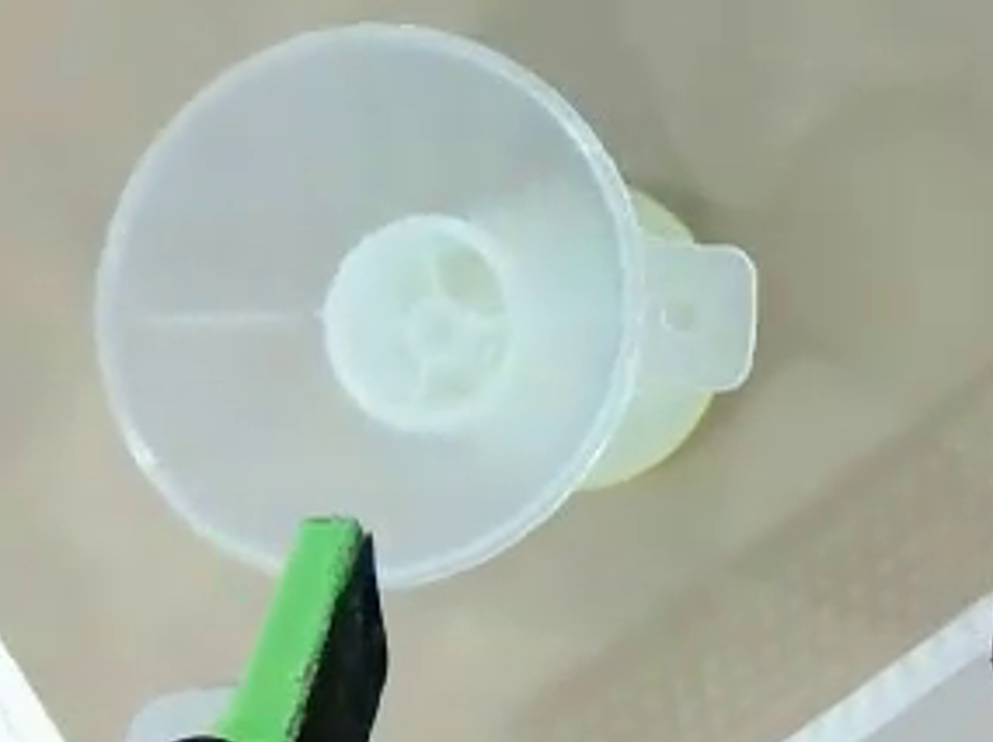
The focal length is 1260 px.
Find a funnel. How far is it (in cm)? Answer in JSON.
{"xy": [398, 311], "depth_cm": 26.9}
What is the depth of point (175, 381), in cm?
22.7
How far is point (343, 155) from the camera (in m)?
0.246
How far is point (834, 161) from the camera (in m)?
0.424
